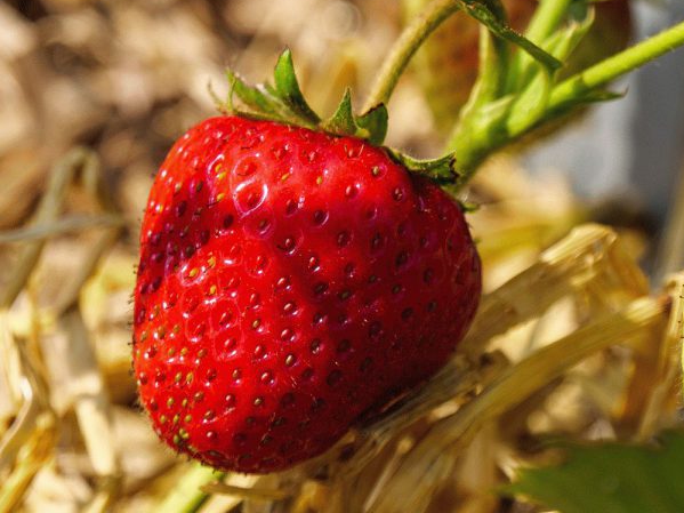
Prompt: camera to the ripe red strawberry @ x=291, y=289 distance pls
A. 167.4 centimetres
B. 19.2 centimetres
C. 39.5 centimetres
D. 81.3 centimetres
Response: B

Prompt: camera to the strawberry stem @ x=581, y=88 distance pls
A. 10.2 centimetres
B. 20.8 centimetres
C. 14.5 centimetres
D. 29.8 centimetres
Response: B

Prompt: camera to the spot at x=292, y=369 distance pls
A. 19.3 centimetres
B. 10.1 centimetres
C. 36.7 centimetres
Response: A

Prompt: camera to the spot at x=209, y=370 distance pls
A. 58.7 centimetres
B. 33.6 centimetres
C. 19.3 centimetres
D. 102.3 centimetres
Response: C

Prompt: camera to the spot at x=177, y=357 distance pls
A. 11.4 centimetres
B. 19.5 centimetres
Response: B

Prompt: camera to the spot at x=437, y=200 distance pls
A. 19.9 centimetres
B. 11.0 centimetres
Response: A

